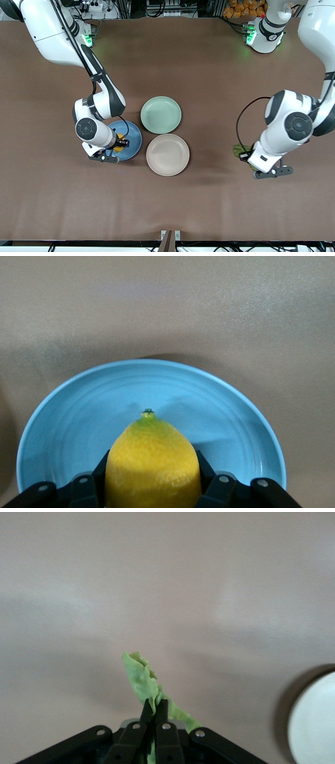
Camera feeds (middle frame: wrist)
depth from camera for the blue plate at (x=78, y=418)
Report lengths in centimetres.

~15.8 cm

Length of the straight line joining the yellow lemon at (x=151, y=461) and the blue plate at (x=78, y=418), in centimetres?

~8.1 cm

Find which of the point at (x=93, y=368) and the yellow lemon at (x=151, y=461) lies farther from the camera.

the point at (x=93, y=368)

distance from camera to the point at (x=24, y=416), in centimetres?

~17.2 cm

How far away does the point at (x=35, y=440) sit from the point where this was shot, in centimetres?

~15.2 cm

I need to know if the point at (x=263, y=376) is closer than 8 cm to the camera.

nope

